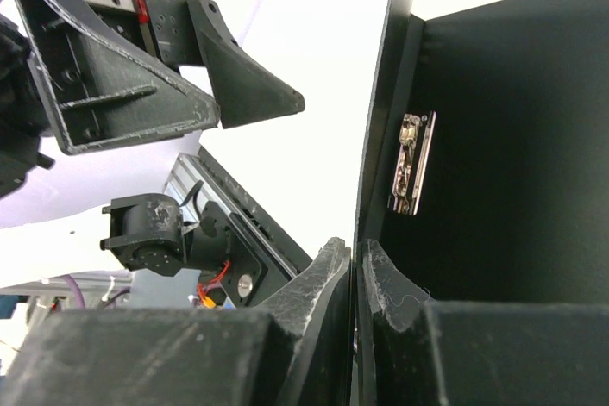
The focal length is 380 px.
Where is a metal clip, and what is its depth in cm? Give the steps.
Pixel: (417, 128)
Edge pixels: (401, 213), (419, 116)
Apparent size = sqrt((419 - 401)**2 + (213 - 116)**2) = 99 px
Physical size ~ 9.2 cm
Distance = focal length * physical size / apparent size = 380 * 9.2 / 99 = 35.3 cm
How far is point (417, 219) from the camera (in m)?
0.330
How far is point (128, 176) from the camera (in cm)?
70.2
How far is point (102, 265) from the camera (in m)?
0.428
